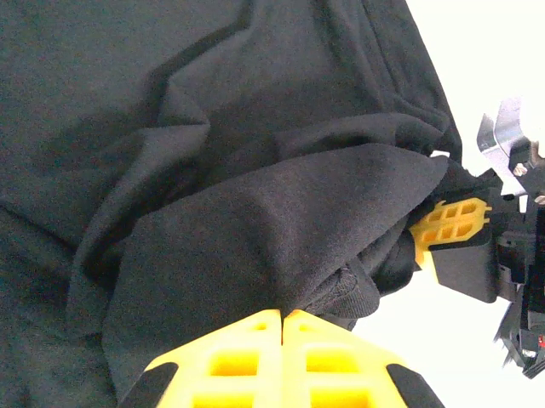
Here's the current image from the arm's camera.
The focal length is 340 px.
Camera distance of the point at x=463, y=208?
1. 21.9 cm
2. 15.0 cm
1
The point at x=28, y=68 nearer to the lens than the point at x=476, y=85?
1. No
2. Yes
2
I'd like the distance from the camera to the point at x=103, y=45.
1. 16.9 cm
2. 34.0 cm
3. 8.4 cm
1
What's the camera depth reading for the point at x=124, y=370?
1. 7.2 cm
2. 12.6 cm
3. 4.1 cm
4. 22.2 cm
2
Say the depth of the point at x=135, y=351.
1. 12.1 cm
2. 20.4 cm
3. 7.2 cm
1
